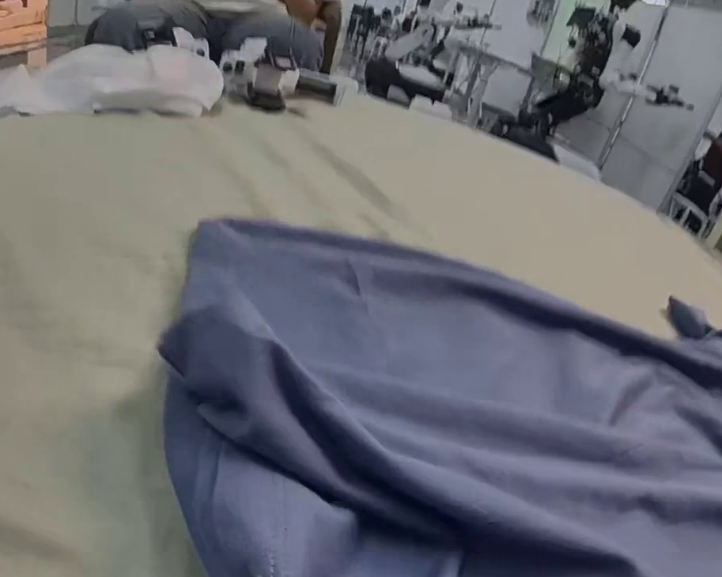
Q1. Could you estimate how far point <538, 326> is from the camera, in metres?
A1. 0.30

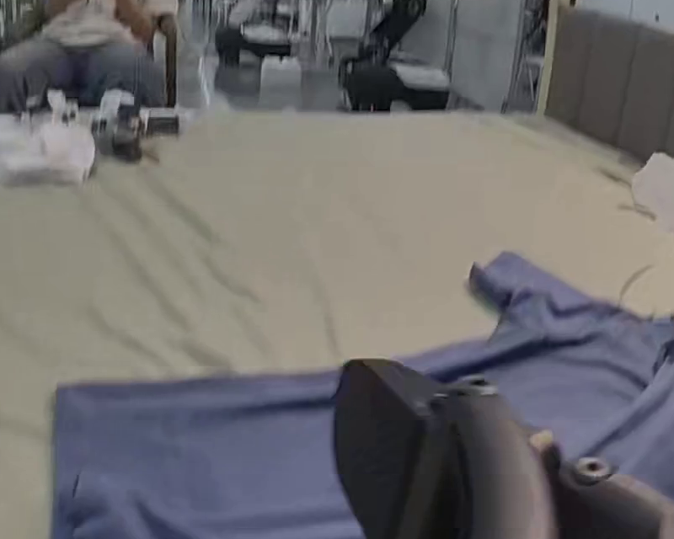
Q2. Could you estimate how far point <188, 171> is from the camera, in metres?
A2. 0.79

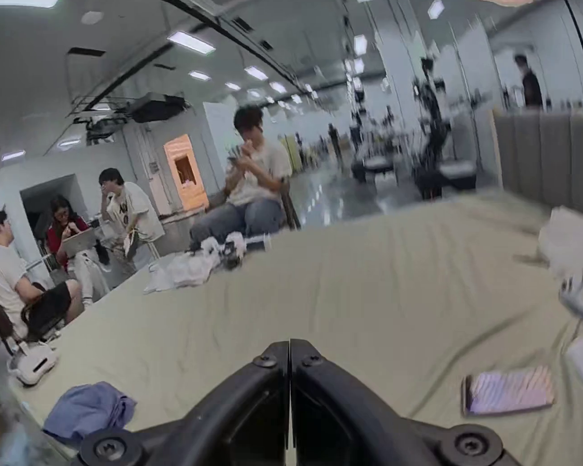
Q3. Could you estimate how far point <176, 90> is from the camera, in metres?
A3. 6.64

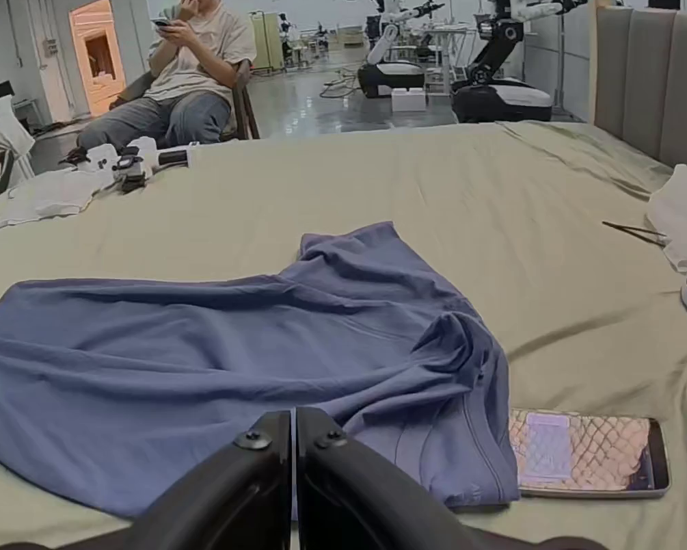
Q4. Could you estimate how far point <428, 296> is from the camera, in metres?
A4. 0.41

